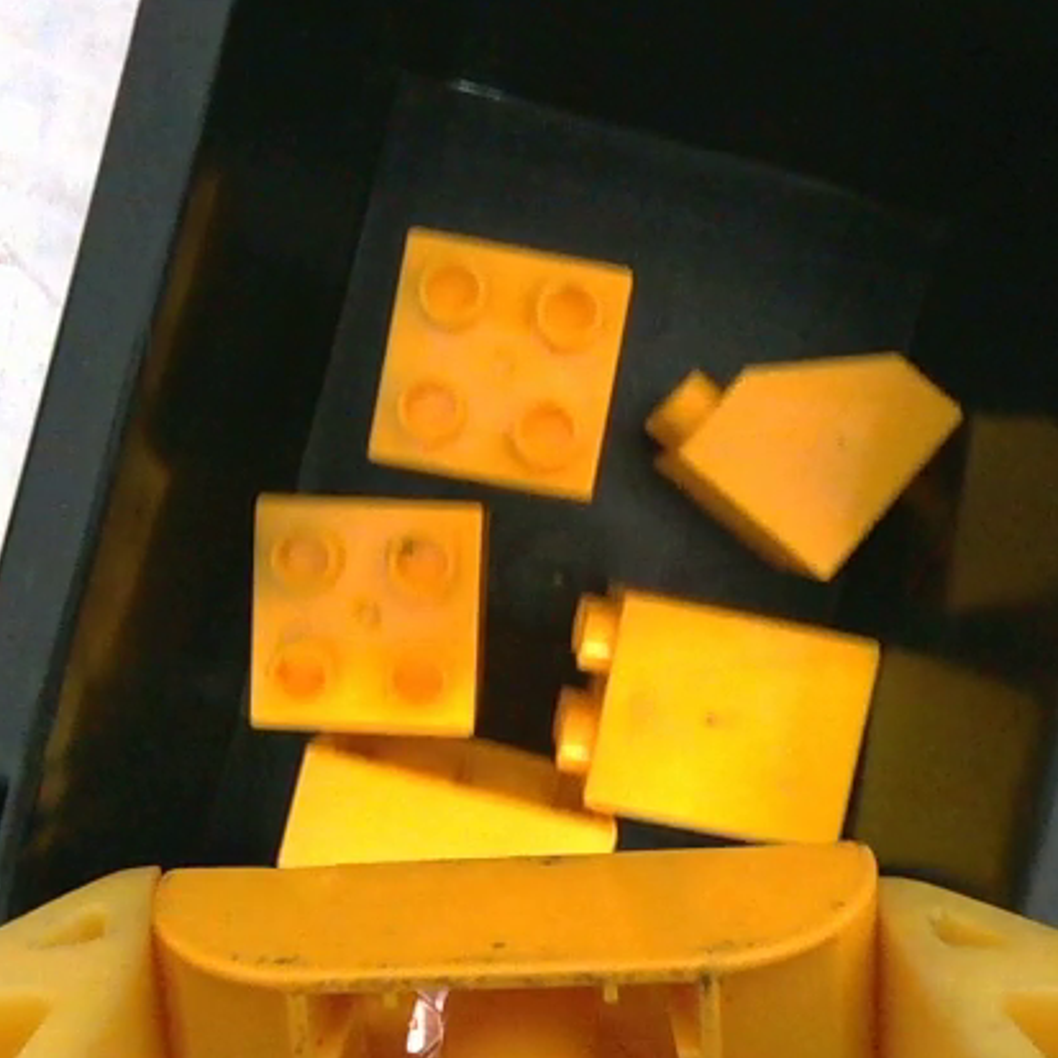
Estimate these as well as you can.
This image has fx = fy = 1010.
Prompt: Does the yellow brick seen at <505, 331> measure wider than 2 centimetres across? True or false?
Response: True.

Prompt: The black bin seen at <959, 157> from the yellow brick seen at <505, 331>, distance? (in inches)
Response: 3 inches.

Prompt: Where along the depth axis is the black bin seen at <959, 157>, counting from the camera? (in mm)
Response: 152 millimetres.

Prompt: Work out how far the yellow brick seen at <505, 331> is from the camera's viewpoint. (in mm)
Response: 138 millimetres.

